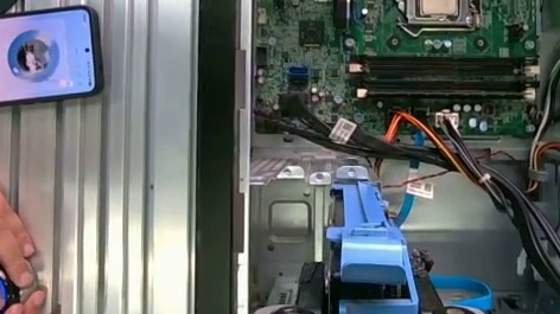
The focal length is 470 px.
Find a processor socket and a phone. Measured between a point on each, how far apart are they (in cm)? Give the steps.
Processor socket: pixel (440, 2), depth ~ 40.2 cm
Phone: pixel (35, 56), depth ~ 40.2 cm
Gap in the image plane ~ 35.2 cm
Depth gap = 40.2 - 40.2 = 0.0 cm
Straight-line distance = sqrt(gap in the image plane**2 + depth gap**2) = sqrt(35.2**2 + 0.0**2) = 35.2 cm
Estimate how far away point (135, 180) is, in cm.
41.3
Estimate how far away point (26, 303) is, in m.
0.393
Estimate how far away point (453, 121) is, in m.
0.377
